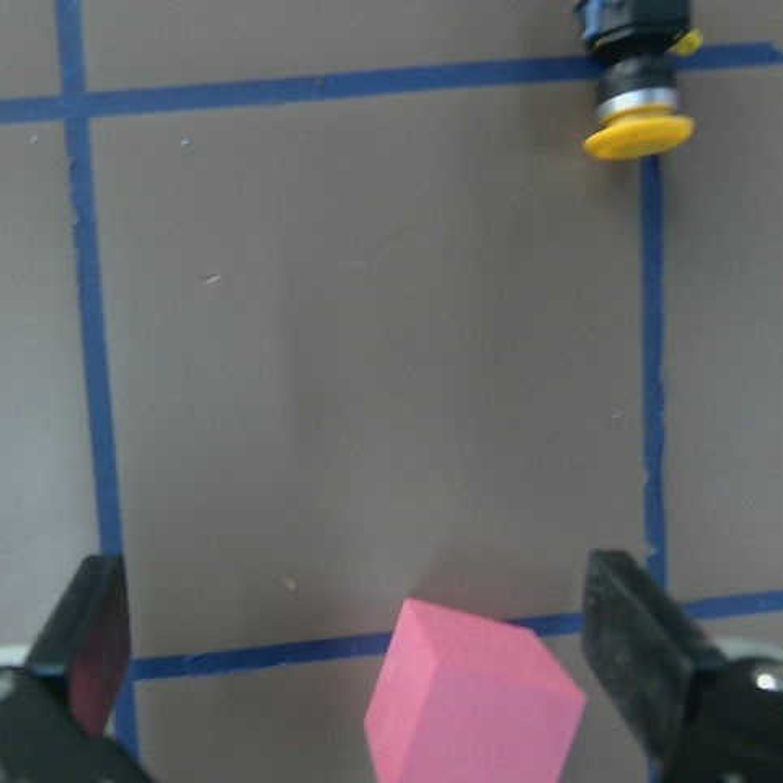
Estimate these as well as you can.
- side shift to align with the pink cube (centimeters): 4.9 right
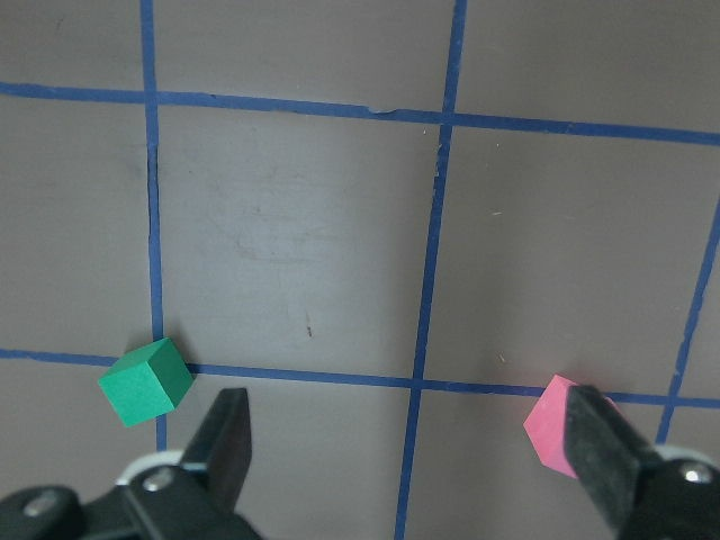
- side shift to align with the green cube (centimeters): 19.9 left
